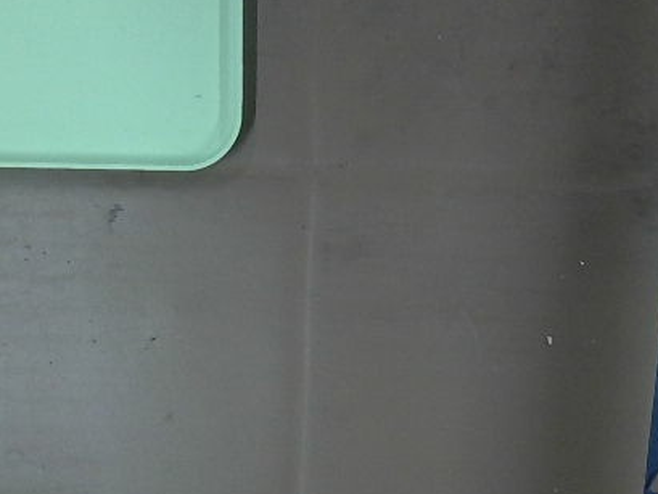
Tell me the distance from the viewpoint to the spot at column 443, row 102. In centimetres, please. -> 46.3 cm
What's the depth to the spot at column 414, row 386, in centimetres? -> 48.1 cm
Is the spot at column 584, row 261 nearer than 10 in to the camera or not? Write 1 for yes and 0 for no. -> 0
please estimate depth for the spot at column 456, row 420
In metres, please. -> 0.485 m
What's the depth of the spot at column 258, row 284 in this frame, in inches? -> 18.5 in
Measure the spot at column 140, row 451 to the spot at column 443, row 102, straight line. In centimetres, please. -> 29.5 cm
